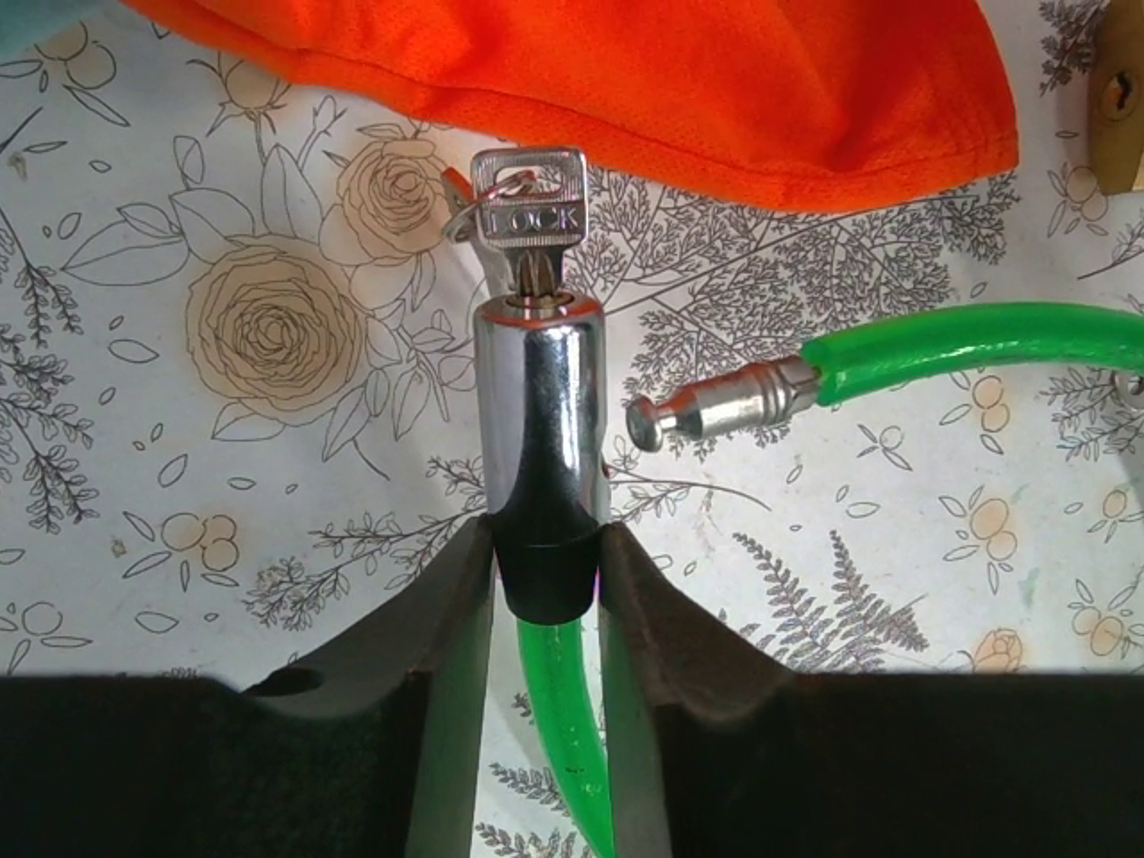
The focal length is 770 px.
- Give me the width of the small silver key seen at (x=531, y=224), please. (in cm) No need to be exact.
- Best guess: 2 centimeters.
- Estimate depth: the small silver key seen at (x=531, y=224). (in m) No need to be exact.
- Approximately 0.12 meters.
